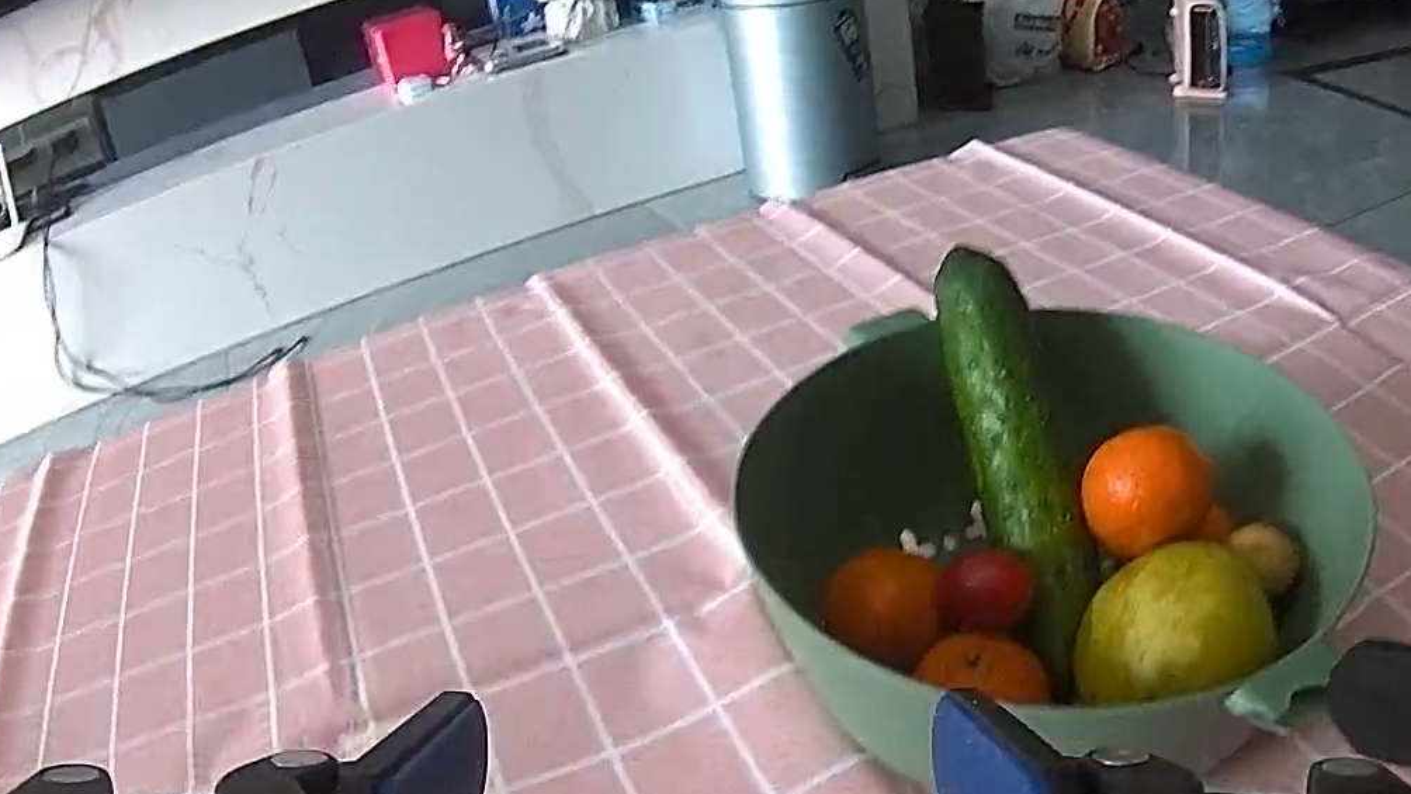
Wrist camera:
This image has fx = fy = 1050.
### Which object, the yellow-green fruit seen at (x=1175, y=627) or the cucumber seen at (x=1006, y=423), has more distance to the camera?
the cucumber

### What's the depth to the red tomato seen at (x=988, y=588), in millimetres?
306 millimetres

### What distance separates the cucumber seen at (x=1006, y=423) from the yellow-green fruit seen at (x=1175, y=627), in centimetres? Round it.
9 centimetres

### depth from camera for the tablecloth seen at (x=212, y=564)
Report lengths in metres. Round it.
0.46 metres

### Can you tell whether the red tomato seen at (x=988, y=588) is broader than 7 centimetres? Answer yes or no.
no

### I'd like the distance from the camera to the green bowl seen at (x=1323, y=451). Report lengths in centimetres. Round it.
29 centimetres

